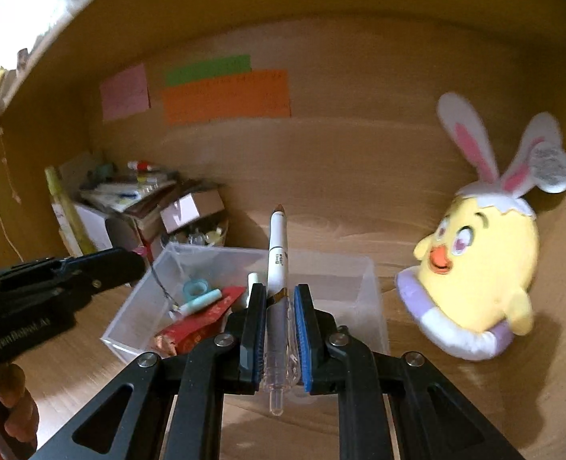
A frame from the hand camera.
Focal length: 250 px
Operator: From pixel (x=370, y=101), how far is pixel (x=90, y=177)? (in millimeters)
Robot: 509 mm
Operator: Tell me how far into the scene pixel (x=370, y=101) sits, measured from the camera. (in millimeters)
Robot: 247 mm
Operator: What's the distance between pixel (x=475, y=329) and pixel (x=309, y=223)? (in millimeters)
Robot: 263 mm
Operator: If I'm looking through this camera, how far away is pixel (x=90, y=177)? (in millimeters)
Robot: 382 mm
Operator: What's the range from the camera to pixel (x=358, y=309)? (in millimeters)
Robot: 290 mm
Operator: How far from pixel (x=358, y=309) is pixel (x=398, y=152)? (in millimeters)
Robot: 199 mm
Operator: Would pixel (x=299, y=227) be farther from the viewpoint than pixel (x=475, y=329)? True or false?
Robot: true
